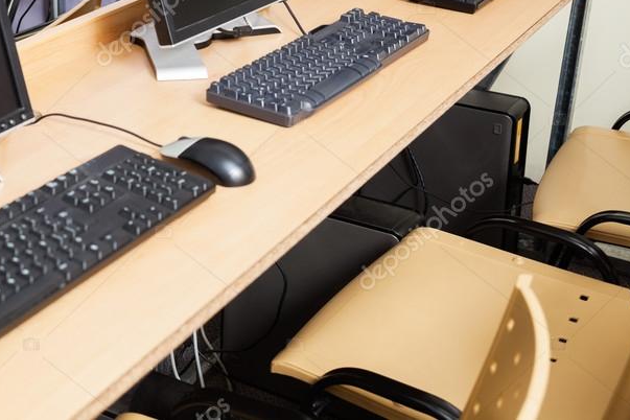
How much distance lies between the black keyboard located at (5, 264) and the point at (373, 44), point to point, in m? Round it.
0.72m.
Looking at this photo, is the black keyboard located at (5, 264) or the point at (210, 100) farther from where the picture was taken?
The point at (210, 100).
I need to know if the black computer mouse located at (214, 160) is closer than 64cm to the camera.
No.
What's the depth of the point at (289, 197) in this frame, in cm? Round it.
149cm.
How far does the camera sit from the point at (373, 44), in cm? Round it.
186cm.
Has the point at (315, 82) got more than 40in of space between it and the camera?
Yes.
